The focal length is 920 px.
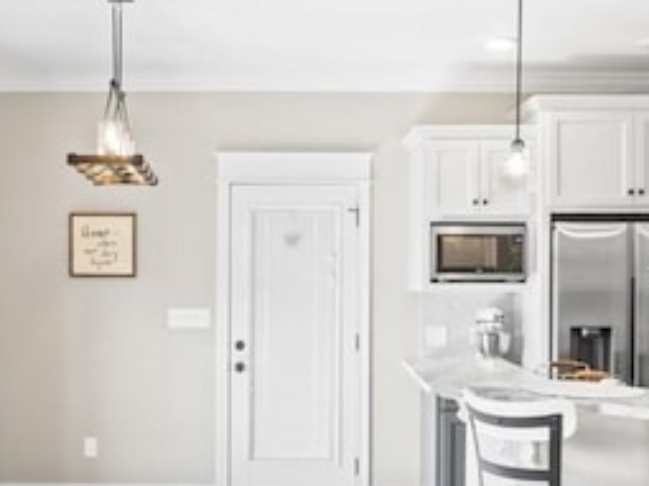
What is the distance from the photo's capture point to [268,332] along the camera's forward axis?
5.92m

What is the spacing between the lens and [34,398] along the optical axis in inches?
227

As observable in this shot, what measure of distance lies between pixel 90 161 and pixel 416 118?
2.77 metres

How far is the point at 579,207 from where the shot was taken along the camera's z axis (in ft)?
17.4

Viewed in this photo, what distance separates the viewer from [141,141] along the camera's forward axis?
5877mm

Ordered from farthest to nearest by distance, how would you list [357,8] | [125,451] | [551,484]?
[125,451] > [357,8] > [551,484]

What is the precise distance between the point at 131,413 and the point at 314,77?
2462 mm

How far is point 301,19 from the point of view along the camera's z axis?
4.72 m

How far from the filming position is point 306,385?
233 inches

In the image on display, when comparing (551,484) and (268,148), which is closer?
(551,484)

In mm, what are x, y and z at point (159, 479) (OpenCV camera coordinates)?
(-1075, 1535, 5824)

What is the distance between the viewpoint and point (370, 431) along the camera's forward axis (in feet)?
19.3

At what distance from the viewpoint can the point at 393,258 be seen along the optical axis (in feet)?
19.5

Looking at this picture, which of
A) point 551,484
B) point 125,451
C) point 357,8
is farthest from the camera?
point 125,451

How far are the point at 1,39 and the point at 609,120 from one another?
3.44 metres

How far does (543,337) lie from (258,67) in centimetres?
236

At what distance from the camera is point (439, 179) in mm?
5609

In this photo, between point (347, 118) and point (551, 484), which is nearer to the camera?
point (551, 484)

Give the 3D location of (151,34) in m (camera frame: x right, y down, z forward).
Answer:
(-0.94, -1.13, 4.94)

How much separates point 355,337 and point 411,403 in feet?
1.84

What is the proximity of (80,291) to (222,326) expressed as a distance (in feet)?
3.12

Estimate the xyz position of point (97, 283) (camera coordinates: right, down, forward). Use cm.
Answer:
(-147, 27, 583)

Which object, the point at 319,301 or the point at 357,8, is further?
the point at 319,301
